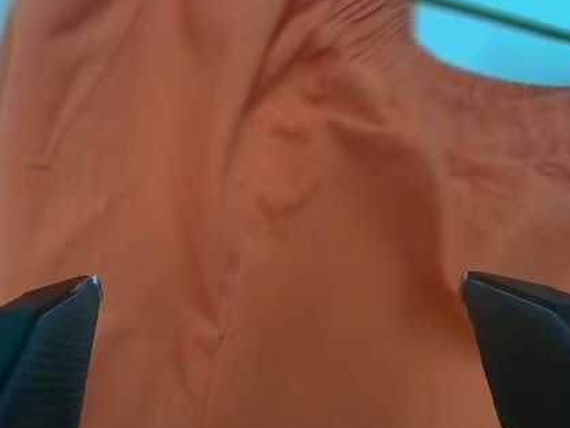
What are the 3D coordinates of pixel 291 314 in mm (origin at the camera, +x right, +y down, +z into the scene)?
(2, 35, 187)

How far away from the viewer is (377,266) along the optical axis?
19.9 cm

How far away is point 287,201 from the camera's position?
19.0cm

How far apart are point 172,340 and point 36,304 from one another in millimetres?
98

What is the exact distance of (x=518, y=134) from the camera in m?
0.27

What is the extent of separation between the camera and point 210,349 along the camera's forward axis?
17.3 cm

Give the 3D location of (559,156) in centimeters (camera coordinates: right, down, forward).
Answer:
(13.1, -2.7, 26.8)

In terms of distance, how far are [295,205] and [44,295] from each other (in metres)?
0.12

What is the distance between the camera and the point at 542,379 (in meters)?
0.08

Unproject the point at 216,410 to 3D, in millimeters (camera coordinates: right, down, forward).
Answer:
(-22, 64, 170)

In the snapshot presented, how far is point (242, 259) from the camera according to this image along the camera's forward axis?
0.18 meters

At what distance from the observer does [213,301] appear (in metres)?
0.18

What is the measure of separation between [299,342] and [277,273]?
0.082 feet

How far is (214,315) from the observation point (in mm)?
177

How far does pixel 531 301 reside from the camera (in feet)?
0.28
